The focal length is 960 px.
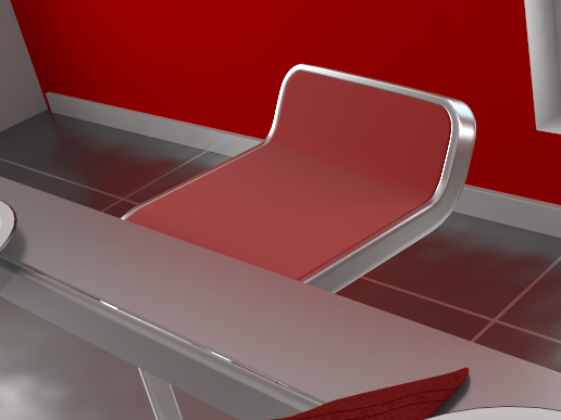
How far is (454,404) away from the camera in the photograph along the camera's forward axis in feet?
1.80

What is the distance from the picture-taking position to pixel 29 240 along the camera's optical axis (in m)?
0.85

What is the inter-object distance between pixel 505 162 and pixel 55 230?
1.88m

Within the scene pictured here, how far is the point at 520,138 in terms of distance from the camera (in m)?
2.48

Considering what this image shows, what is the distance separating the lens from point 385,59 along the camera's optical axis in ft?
8.82

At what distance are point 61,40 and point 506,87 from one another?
212cm

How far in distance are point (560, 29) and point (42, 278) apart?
1.91m

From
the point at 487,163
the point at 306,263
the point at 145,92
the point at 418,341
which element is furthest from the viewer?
the point at 145,92

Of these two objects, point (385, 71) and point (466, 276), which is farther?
point (385, 71)

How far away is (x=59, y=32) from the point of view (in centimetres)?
390

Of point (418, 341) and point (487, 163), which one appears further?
point (487, 163)

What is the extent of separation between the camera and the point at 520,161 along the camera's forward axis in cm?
251

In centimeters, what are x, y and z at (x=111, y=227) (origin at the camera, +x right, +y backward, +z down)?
(-15, -84, 2)

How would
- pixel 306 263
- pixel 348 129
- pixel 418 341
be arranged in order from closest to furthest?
pixel 418 341
pixel 306 263
pixel 348 129

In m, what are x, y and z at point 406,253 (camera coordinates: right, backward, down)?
(0.34, -2.61, 0.12)

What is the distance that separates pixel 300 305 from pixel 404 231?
62cm

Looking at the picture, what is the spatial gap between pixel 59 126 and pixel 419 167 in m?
2.96

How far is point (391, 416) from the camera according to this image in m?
0.54

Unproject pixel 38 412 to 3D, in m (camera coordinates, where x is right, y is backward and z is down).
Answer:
(-0.15, -0.63, 0.13)

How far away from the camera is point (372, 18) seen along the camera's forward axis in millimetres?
2653

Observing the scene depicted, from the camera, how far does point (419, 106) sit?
135cm

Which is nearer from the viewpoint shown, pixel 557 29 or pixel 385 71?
pixel 557 29

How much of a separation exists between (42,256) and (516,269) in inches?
71.0
